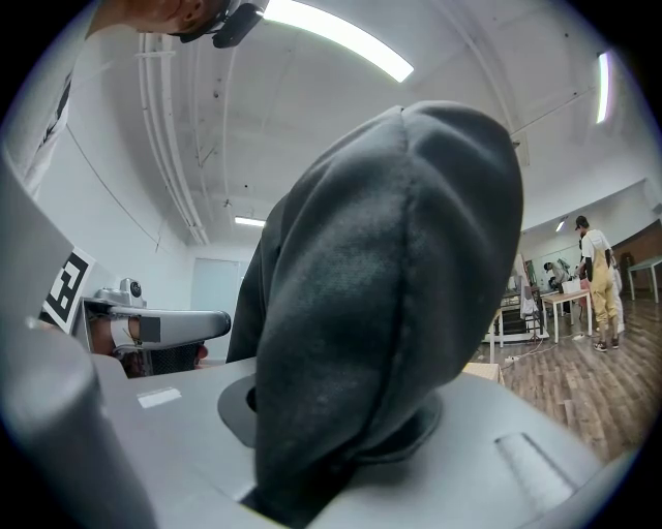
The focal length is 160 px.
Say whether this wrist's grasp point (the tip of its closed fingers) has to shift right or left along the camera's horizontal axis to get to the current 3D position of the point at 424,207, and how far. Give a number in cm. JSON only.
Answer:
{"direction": "right", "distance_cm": 5.8}

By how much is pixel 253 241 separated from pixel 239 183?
1482 mm

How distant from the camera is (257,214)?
3.56m

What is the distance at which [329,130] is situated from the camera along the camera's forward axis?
1949mm

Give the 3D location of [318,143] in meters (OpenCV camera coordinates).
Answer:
(-0.214, -2.002, 2.146)

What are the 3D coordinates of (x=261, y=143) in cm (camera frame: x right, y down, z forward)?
(-113.1, -199.1, 201.1)

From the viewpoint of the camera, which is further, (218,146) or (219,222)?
(219,222)

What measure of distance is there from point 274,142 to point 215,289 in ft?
10.50

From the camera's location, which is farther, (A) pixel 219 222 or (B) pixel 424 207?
(A) pixel 219 222

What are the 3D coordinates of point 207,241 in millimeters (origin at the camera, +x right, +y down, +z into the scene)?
(-2803, -565, 2974)

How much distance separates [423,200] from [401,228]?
0.02 metres

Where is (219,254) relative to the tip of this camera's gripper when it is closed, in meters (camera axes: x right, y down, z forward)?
(-2.646, -0.327, 3.151)

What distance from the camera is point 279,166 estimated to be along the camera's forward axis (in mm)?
2526

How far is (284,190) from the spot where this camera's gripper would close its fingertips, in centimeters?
360.7

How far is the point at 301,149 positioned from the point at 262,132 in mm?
687

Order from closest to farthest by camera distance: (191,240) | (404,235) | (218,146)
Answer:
(404,235) → (218,146) → (191,240)

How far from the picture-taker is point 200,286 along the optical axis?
2.87m

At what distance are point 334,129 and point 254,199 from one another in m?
2.13

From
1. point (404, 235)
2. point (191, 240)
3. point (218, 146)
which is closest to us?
point (404, 235)

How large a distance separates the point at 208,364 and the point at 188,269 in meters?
2.12

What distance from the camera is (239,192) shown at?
2.86 metres

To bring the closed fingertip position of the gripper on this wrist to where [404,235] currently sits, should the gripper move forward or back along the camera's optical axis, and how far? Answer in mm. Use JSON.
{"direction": "back", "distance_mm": 32}

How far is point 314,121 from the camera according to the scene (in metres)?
1.79

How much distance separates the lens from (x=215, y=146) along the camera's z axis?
1.84 m

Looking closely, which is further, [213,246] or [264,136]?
[213,246]

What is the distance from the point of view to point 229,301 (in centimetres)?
311.5

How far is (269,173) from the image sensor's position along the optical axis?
262.7cm
